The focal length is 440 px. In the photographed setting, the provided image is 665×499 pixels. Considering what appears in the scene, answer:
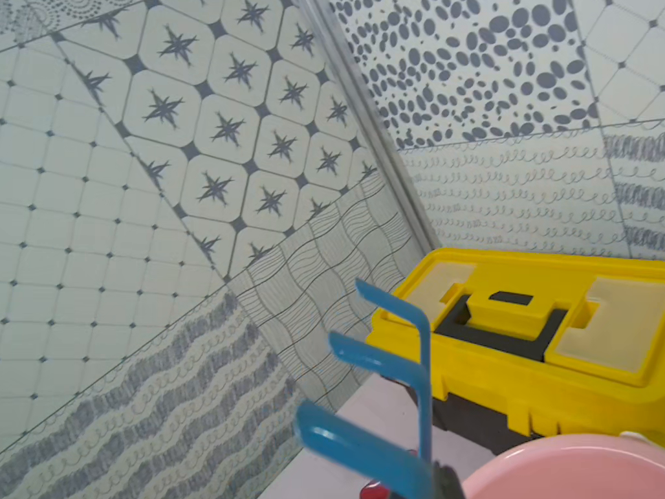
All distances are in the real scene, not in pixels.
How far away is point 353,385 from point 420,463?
747 millimetres

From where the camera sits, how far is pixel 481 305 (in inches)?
17.02

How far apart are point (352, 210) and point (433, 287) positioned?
29.1 centimetres

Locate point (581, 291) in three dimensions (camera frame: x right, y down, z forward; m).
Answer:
(0.232, 0.037, 0.366)

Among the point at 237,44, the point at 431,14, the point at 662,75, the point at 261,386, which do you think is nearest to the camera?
the point at 662,75

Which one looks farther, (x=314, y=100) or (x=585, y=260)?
(x=314, y=100)

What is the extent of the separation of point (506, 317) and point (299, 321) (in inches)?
15.82

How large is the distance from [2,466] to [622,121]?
30.48 inches

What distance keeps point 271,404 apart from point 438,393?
0.367 metres

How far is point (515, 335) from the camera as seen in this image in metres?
0.381

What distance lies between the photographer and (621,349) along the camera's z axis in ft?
0.976

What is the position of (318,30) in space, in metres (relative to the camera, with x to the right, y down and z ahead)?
(-0.015, -0.320, 0.700)

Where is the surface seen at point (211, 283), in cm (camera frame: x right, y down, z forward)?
(-16.2, 4.5, 66.8)

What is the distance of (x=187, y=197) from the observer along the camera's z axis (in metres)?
0.644

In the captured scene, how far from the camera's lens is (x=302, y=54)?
70.3 centimetres

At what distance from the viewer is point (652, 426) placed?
255 mm

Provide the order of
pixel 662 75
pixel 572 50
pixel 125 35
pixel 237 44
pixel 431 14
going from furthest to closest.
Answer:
pixel 237 44 → pixel 125 35 → pixel 431 14 → pixel 572 50 → pixel 662 75

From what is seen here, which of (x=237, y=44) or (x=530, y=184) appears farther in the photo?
(x=237, y=44)

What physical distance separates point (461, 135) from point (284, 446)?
1.778ft

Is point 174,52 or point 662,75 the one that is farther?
point 174,52

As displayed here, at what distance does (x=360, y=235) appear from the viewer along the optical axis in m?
0.776

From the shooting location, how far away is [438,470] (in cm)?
9.0

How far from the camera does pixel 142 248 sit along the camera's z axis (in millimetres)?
624
